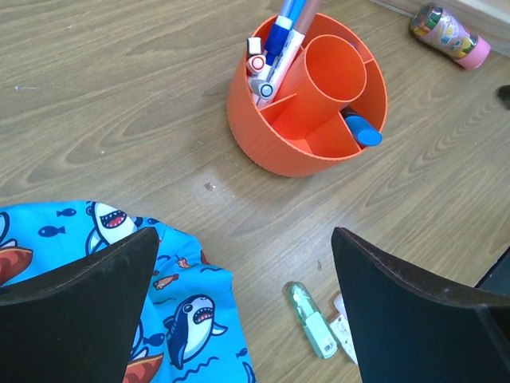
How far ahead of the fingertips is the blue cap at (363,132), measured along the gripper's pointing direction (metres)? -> About 0.140 m
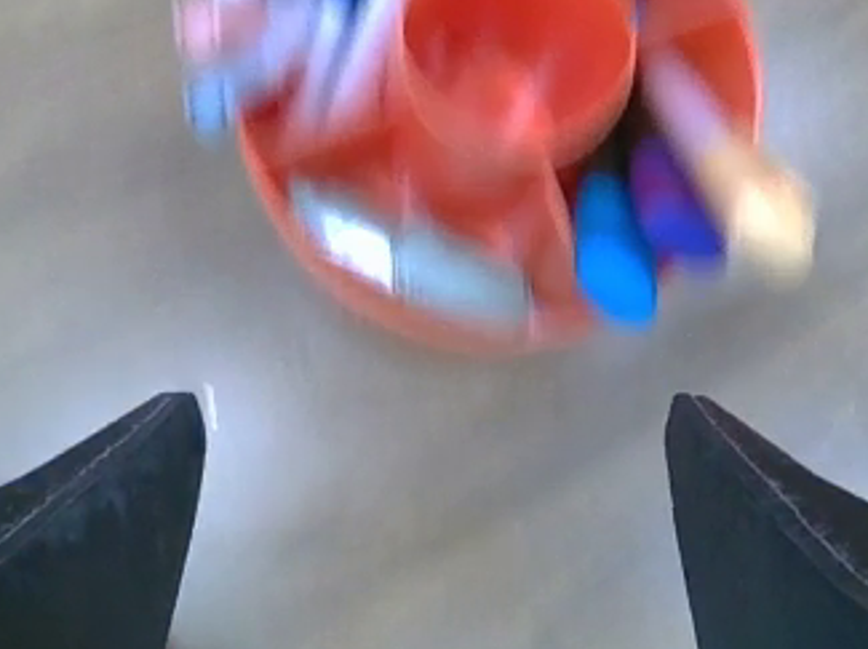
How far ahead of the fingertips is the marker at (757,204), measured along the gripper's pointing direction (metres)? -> About 0.082 m
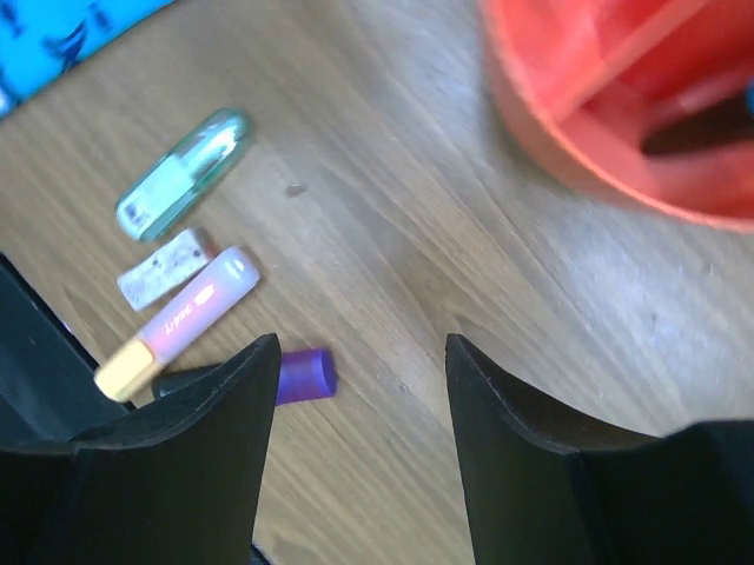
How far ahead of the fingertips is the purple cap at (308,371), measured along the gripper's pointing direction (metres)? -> About 0.034 m
